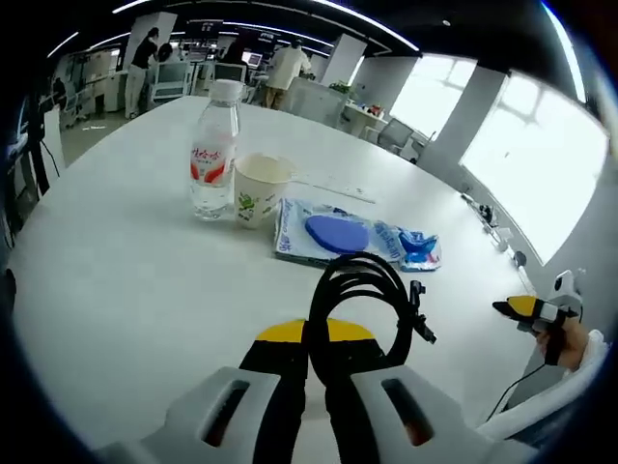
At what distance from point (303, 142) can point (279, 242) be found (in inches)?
17.29

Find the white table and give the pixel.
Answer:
[116,261]

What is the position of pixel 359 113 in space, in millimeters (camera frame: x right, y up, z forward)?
(731, 1929, 2936)

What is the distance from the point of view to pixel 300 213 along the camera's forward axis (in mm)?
315

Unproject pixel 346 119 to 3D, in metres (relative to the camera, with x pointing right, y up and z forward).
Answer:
(0.577, 2.085, 3.419)

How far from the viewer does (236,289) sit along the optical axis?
0.203m

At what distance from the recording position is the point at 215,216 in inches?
9.90

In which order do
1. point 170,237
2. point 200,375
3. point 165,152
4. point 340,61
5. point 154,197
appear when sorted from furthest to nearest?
point 340,61 → point 165,152 → point 154,197 → point 170,237 → point 200,375

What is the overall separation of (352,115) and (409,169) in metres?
2.761

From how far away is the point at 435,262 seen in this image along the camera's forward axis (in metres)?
0.385

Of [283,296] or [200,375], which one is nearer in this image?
[200,375]

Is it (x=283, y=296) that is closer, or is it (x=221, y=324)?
(x=221, y=324)

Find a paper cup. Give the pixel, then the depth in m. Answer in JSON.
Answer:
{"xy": [257, 188], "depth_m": 0.224}

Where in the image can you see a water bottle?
[212,150]

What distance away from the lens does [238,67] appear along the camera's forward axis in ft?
5.386

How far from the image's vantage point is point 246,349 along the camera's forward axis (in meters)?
0.162

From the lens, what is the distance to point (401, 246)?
0.324 metres

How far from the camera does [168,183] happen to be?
0.266 meters

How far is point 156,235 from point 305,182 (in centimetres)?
30.1

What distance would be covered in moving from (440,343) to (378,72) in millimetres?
6312

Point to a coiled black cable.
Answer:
(365,287)
